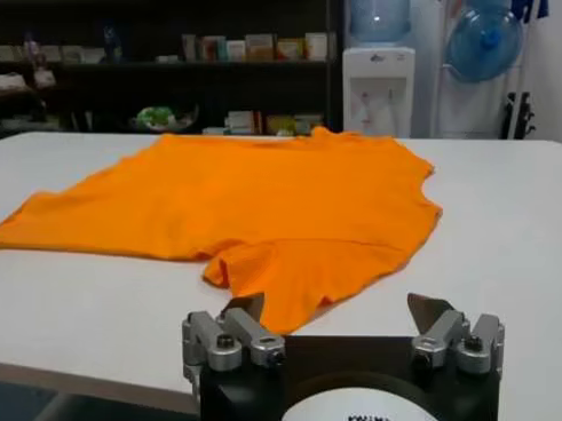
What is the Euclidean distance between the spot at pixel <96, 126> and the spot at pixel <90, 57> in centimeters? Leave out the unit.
37.3

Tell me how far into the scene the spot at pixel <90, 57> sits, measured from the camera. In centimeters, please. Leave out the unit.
220.3

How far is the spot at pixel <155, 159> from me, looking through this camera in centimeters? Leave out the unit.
70.2

